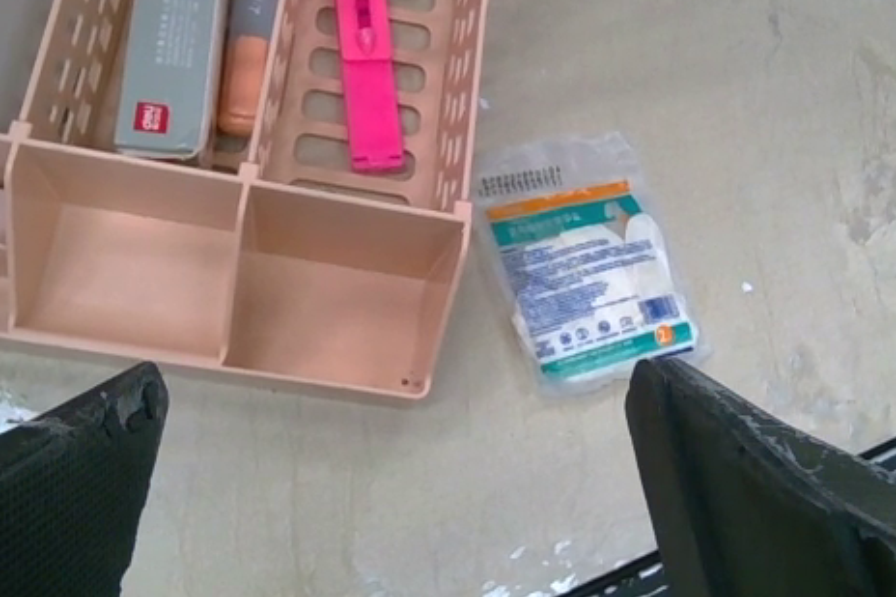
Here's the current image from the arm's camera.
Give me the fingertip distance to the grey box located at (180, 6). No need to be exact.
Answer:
Approximately 0.25 metres.
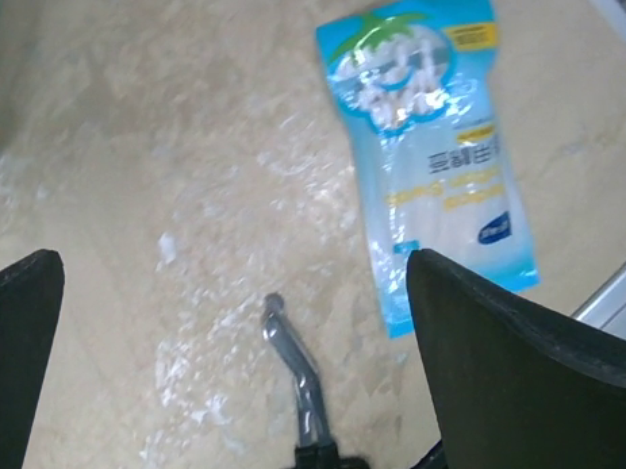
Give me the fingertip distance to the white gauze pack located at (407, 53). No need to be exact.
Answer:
Approximately 0.18 metres.
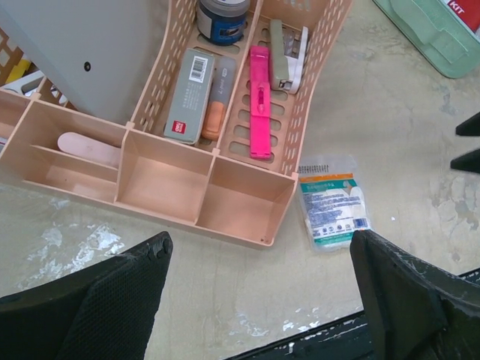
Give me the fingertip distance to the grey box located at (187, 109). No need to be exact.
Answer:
Approximately 0.24 metres.
